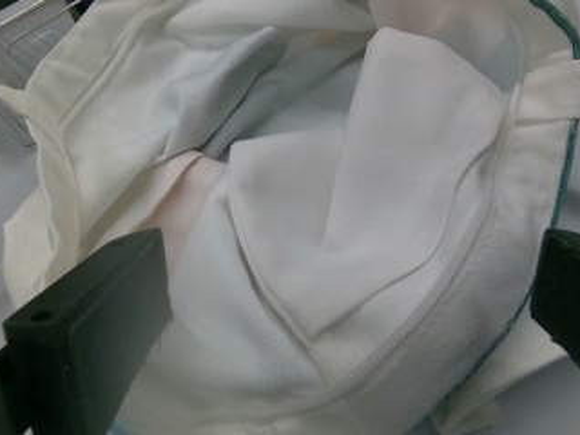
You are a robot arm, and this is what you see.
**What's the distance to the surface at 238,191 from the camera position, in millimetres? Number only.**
157

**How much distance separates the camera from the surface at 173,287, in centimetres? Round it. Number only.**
15

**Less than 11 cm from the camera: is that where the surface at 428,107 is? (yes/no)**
no

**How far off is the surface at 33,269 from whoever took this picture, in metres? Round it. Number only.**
0.16

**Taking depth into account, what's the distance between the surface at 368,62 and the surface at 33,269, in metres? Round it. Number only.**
0.17

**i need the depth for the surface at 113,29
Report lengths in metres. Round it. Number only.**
0.25

